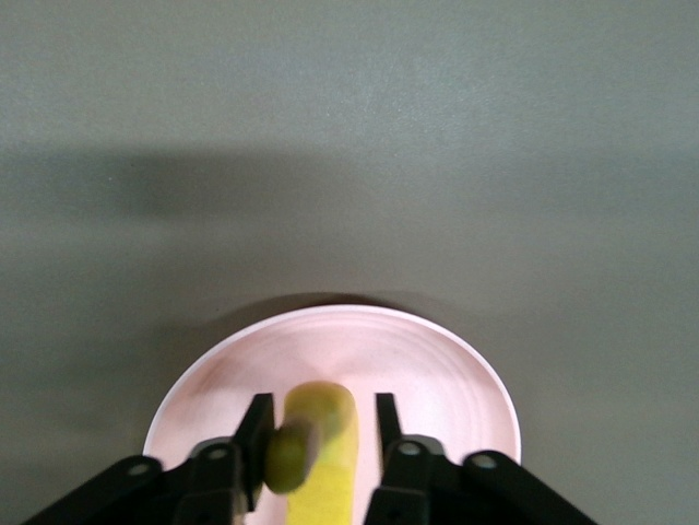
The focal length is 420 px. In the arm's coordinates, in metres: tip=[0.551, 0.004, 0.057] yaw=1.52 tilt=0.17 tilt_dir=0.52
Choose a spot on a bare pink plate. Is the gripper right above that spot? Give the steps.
Bare pink plate: at (367, 349)
Where the gripper would land: (324, 418)
Offset right in the image ≈ 0.025 m
Offset up in the image ≈ 0.002 m
Image right, in the arm's axes = (cos(yaw), sin(yaw)) = (cos(1.52), sin(1.52)) = (0.051, 0.999)
Image up, in the arm's axes = (-sin(yaw), cos(yaw)) = (-0.999, 0.051)
Move = offset right × image right + offset up × image up = 0.025 × (0.051, 0.999) + 0.002 × (-0.999, 0.051) = (-0.001, 0.025) m
Target = tip + move = (0.551, 0.004) + (-0.001, 0.025) = (0.550, 0.029) m
Length of the move = √((-0.001)² + 0.025²) = 0.025 m
Lined up (within 0.02 m)? 0.025 ≥ 0.02, so no
